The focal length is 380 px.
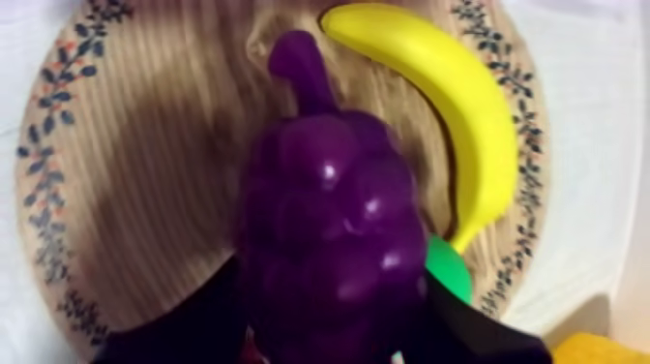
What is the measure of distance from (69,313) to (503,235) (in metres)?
0.253

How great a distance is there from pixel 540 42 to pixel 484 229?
128 millimetres

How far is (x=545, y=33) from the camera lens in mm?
206

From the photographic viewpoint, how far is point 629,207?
0.957 ft

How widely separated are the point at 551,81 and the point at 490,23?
2.88 inches

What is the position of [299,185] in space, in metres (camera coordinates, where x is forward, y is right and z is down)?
(0.089, -0.008, 0.000)

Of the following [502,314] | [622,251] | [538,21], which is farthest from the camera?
[622,251]

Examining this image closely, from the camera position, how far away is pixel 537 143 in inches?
8.30

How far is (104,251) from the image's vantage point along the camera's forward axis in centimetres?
15.0

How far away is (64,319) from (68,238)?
45mm

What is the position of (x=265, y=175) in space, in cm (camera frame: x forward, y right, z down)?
(9.6, -1.8, -0.2)

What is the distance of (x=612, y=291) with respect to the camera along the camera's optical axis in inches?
12.59

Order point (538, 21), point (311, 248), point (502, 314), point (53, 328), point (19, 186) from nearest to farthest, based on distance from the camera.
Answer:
point (311, 248)
point (19, 186)
point (53, 328)
point (538, 21)
point (502, 314)

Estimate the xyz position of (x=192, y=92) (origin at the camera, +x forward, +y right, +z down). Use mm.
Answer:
(151, -62, -39)

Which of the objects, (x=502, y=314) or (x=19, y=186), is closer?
(x=19, y=186)

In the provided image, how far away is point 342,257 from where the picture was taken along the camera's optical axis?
0.275ft

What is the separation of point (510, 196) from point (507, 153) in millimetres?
26

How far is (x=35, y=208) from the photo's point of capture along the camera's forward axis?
0.132 metres

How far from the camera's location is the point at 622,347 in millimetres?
247

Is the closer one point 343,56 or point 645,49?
point 343,56

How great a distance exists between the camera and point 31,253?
13.4cm

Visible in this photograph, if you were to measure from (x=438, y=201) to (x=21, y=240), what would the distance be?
223 millimetres

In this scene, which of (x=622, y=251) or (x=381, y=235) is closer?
(x=381, y=235)
